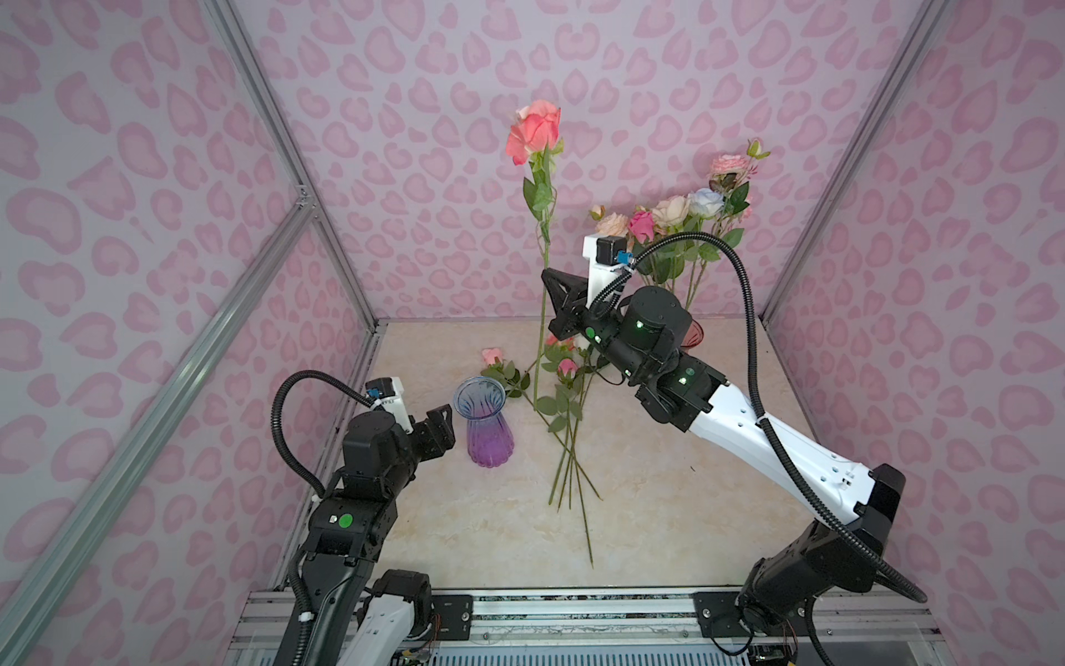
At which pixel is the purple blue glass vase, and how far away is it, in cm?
(480, 399), 85.0 cm
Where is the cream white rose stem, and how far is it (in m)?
(669, 212), 0.799 m
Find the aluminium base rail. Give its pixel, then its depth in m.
(645, 625), 0.741 m
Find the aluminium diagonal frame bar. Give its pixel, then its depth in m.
(243, 278), 0.758 m
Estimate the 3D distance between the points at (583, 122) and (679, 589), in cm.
94.1
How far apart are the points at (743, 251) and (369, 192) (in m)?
0.953
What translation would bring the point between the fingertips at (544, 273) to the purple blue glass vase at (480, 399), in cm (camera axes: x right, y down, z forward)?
-13.4, 21.2, 23.8
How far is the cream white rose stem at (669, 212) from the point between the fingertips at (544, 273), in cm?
34.0
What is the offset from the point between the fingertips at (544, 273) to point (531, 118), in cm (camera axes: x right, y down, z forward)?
-1.6, -16.8, -10.7
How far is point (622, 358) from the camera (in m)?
0.524
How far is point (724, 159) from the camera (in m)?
0.801
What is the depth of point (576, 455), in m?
0.942
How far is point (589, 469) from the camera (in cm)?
93.2
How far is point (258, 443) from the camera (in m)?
0.818
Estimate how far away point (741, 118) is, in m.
0.859
